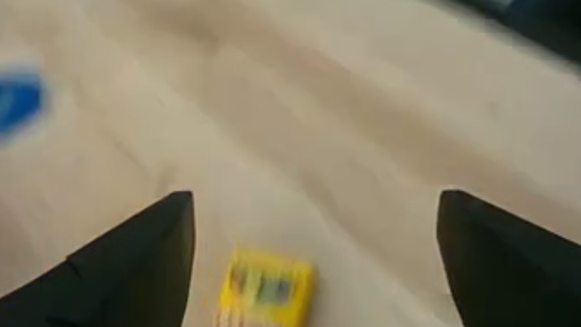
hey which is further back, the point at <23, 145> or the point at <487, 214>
The farther one is the point at <23, 145>.
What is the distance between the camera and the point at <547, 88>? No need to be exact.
I'd say 275 mm.
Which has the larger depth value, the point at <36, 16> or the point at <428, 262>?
The point at <36, 16> is farther.
